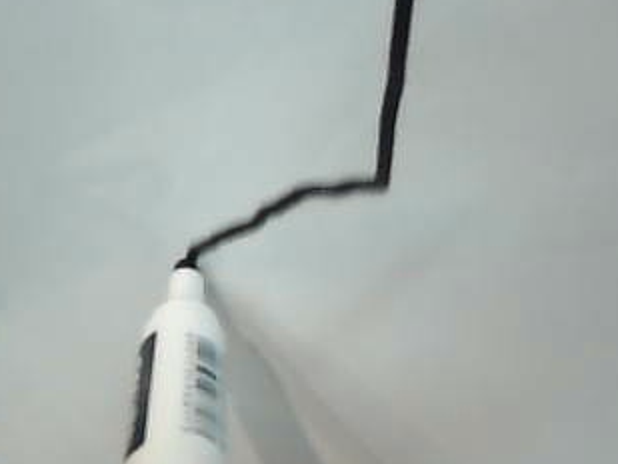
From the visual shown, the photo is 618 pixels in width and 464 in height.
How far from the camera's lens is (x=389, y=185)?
0.465ft

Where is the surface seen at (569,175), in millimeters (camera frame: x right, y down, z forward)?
(33, -7, 121)

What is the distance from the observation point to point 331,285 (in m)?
0.161

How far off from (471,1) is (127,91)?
0.078 meters

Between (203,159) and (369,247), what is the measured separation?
38 millimetres

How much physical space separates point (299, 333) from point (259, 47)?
0.055m

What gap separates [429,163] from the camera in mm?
135

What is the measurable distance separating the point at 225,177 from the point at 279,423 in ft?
0.186

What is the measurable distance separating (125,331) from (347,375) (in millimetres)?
72

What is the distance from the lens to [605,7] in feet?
0.357

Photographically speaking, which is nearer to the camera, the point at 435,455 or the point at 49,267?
the point at 435,455

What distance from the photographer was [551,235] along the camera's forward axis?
12.6 centimetres

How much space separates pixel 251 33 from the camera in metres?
0.146

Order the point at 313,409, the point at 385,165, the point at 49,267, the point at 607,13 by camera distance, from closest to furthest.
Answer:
the point at 607,13
the point at 385,165
the point at 313,409
the point at 49,267

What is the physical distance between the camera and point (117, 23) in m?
0.168

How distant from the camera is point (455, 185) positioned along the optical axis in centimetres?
13.3

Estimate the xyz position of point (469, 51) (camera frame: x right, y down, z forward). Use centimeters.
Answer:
(2.1, -2.3, 12.2)

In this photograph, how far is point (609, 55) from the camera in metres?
0.111

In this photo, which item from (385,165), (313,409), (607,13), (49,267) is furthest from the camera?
(49,267)

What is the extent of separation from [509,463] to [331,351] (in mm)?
38

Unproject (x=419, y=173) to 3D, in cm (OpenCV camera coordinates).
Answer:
(1.6, -0.9, 13.7)

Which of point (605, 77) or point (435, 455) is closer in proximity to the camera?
point (605, 77)

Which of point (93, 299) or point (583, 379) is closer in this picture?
point (583, 379)
